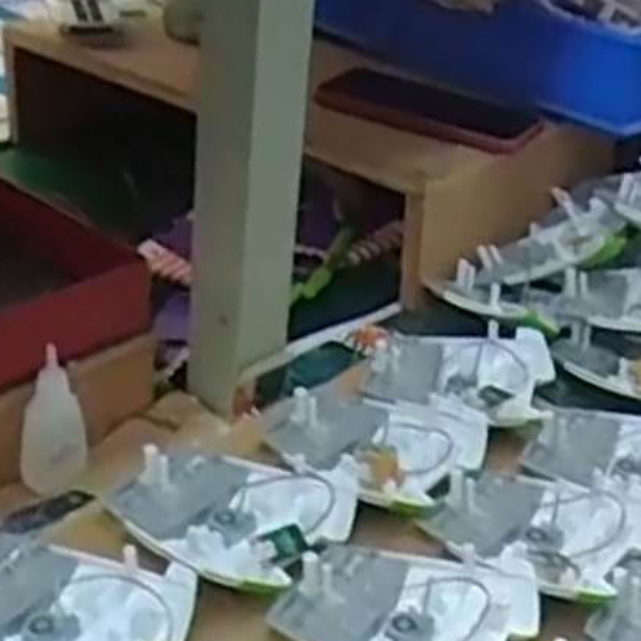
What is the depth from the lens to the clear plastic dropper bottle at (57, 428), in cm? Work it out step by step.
Opposite edges: (53, 343), (47, 495)
True size across the line of sight ~ 7.8 cm
Apparent size = sqrt((53 - 47)**2 + (495 - 343)**2) = 152 px
Focal length ~ 1240 px
Depth = focal length * true size / apparent size = 1240 * 7.8 / 152 = 63.6 cm
